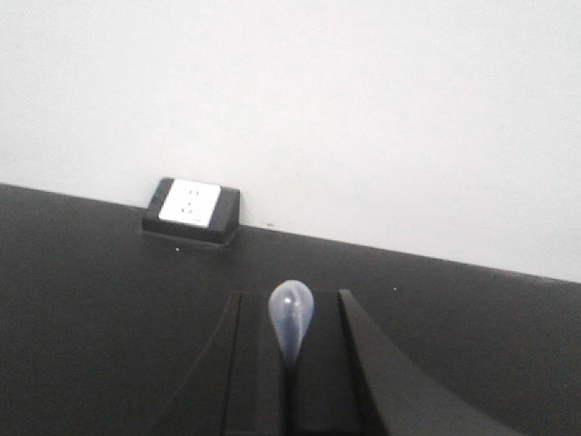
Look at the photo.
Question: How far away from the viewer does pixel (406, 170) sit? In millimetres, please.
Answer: About 755 millimetres

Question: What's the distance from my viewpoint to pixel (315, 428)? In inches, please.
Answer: About 3.1 inches

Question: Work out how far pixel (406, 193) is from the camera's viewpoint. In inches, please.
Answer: About 30.3 inches

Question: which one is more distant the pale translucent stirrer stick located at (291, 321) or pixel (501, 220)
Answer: Pixel (501, 220)

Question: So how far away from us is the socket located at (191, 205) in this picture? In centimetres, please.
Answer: About 78.6 centimetres

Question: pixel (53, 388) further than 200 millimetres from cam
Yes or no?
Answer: Yes

